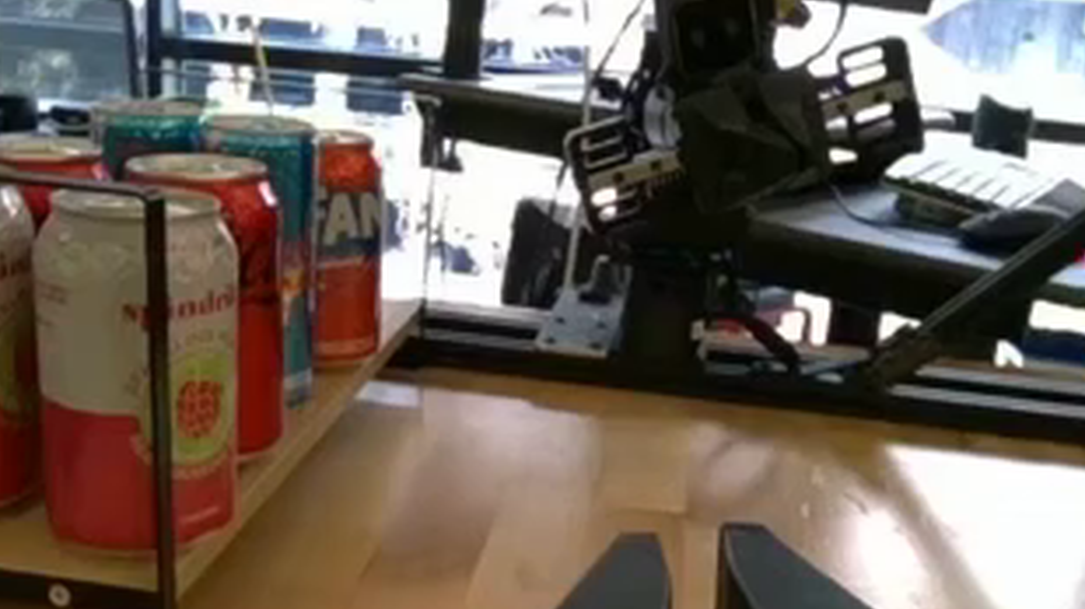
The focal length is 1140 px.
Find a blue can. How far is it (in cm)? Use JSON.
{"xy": [141, 127], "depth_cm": 46.2}
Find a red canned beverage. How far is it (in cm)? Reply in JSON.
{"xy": [351, 211], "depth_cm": 57.8}
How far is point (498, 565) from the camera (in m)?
0.515
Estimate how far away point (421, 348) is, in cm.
76.7
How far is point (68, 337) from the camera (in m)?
0.364
